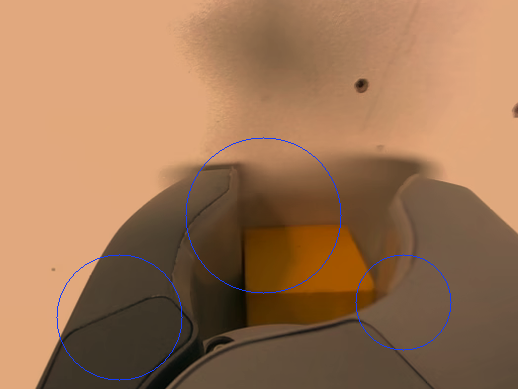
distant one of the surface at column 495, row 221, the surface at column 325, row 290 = The surface at column 325, row 290
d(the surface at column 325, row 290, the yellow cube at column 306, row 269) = 0.010 m
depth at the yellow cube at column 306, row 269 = 0.122 m
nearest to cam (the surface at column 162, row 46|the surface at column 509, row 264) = The surface at column 509, row 264
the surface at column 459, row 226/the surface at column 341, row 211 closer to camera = The surface at column 459, row 226
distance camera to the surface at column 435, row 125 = 0.127 m
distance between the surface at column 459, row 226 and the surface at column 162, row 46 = 0.091 m
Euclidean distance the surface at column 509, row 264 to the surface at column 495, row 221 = 0.014 m
